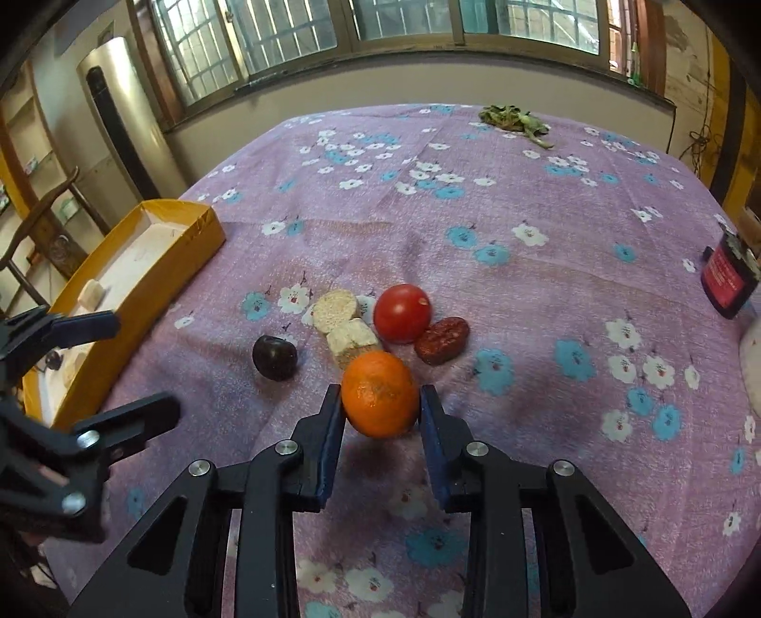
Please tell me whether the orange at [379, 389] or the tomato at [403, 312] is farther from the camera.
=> tomato
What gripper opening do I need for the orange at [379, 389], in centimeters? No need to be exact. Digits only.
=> 3
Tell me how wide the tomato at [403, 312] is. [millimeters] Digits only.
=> 28
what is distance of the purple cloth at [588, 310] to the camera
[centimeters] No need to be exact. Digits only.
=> 15
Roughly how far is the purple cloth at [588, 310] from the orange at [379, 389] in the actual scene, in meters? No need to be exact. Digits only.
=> 0.14
